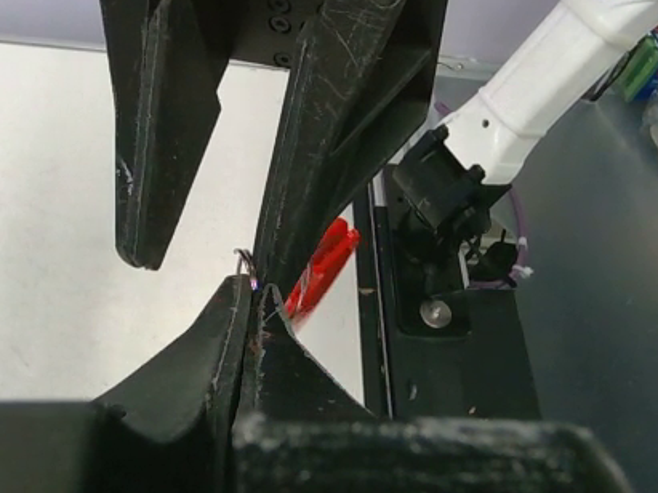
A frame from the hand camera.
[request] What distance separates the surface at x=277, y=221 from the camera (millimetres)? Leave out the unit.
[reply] 147
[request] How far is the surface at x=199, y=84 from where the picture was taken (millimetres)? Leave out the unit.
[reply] 162
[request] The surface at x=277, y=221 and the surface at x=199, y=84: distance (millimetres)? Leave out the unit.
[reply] 45
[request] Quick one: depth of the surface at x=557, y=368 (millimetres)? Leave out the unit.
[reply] 616
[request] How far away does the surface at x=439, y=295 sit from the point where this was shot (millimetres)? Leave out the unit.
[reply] 621
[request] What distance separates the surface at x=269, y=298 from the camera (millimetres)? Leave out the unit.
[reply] 128
